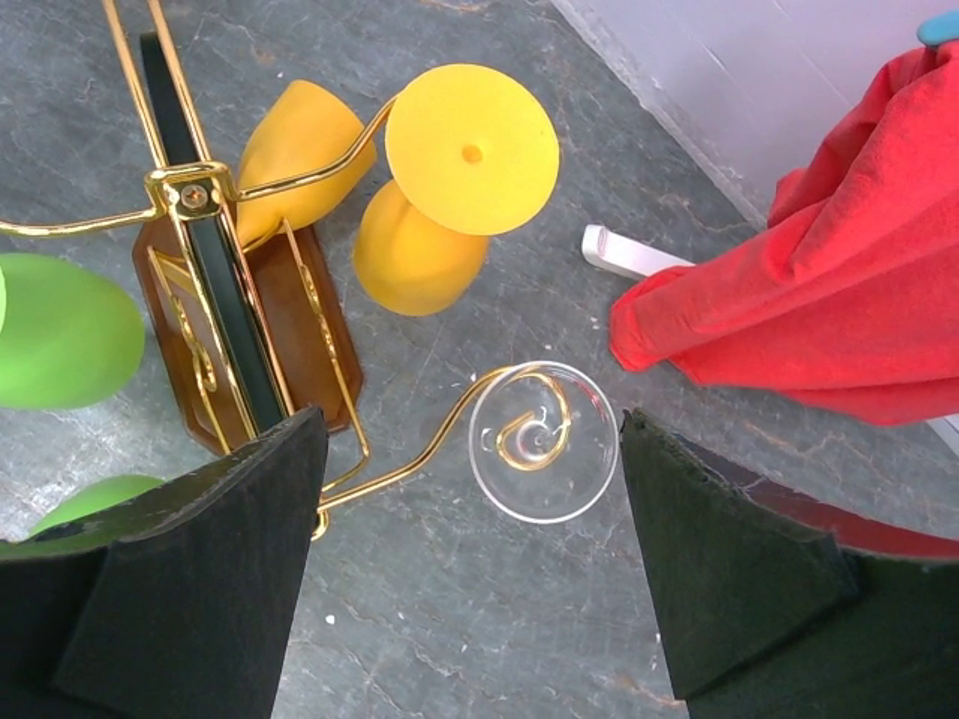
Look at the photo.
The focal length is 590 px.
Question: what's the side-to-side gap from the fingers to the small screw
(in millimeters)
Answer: left 92 millimetres

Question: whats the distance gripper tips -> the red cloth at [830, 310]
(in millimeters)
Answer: 349 millimetres

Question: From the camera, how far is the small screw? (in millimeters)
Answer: 192 millimetres

